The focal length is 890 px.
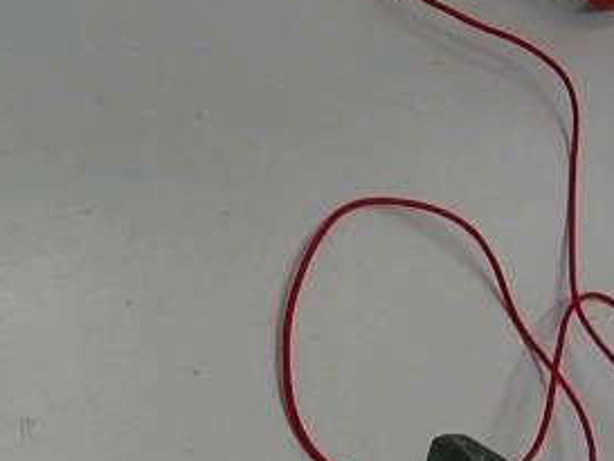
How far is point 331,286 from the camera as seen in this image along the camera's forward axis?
1.188ft

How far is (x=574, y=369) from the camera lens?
17.36 inches

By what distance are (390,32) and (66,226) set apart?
19.6cm

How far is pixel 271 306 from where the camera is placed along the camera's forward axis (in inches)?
13.44

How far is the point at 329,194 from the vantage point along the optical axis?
0.376 m

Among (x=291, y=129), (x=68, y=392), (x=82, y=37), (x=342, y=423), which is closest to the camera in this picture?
(x=68, y=392)

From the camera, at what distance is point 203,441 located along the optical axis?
1.003 feet

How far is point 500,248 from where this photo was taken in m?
0.433

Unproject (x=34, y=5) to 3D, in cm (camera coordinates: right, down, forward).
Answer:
(-9.7, -7.9, 31.6)

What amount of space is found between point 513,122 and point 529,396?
139mm

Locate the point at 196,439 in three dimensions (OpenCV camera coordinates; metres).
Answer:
(-0.039, 0.074, 0.305)

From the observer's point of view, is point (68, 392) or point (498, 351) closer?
point (68, 392)

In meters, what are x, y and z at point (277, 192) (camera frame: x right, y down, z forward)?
(-0.012, -0.014, 0.360)

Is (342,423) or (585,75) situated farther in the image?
(585,75)

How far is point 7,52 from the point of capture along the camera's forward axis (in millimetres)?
304

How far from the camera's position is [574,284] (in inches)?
18.02

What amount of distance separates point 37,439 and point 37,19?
148 millimetres

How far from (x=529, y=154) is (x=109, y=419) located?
270 mm

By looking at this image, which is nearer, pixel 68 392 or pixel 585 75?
pixel 68 392

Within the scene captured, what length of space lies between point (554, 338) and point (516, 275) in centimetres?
3.7

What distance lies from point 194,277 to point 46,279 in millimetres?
58

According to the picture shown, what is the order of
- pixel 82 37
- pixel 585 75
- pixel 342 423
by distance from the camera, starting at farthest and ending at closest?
pixel 585 75 → pixel 342 423 → pixel 82 37

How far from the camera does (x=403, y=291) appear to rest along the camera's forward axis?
38.6 cm
